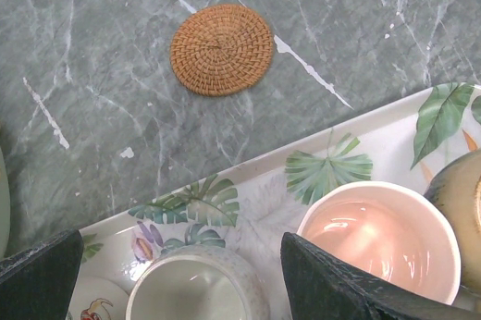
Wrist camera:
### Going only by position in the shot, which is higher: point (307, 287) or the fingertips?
In the shot, the fingertips appear higher than point (307, 287).

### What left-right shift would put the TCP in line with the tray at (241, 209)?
It comes to 1.5 in to the right.

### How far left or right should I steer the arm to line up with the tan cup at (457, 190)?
Maybe 6.0 in to the right.

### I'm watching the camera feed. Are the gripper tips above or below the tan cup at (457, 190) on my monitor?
The gripper tips appear below the tan cup at (457, 190) in the 2D image.

